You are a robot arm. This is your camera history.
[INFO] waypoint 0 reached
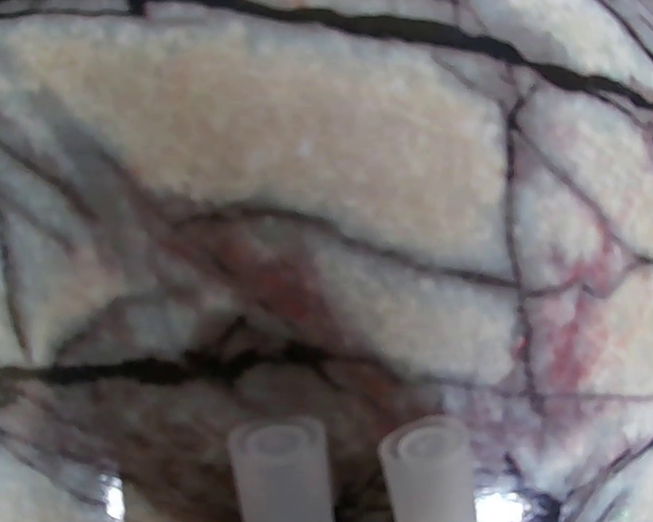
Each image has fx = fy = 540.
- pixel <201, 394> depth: 0.08 m.
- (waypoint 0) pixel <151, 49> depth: 0.07 m.
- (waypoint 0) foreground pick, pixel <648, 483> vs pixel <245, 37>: Pixel <245, 37>.
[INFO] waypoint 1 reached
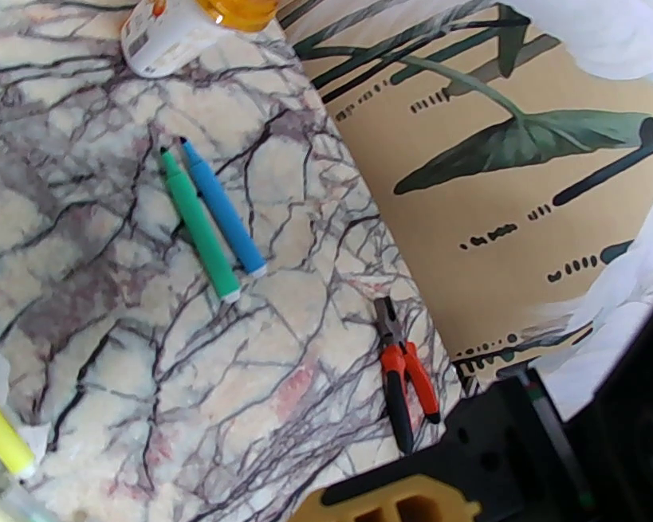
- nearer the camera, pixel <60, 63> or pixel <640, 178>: Pixel <60, 63>.
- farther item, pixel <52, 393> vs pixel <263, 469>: Pixel <263, 469>.
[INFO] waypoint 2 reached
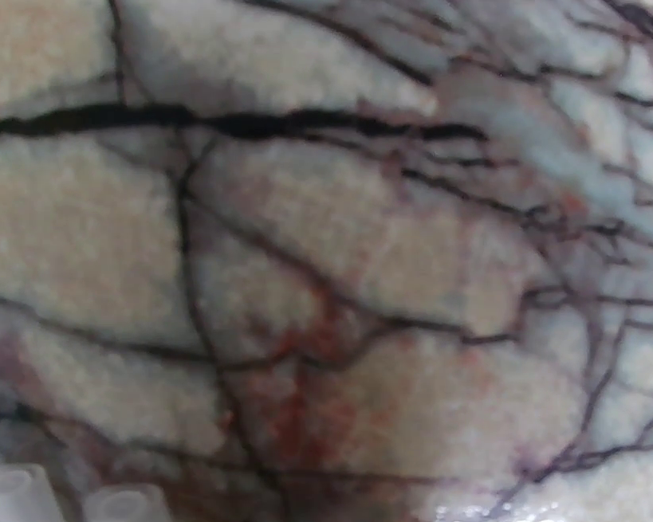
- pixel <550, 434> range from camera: 0.09 m.
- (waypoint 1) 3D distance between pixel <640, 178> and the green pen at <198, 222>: 0.53 m.
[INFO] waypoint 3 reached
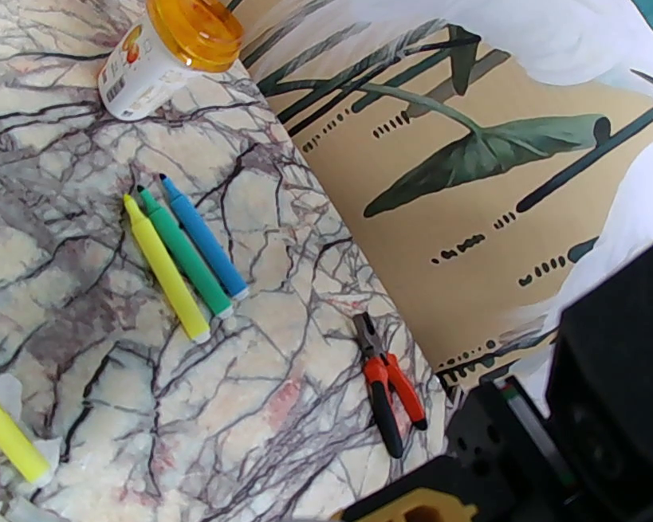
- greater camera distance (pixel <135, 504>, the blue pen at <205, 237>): The blue pen at <205, 237>.
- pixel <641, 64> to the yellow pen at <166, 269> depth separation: 0.19 m.
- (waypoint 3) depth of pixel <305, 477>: 0.40 m.
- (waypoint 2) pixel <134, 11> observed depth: 0.08 m.
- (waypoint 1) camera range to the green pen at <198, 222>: 0.37 m.
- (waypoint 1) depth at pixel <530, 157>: 0.62 m.
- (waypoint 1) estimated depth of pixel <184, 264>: 0.36 m.
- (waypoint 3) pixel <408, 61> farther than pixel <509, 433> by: 0.52 m.
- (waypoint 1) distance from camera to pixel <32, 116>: 0.29 m.
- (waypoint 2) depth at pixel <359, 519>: 0.09 m.
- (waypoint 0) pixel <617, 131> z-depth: 0.09 m.
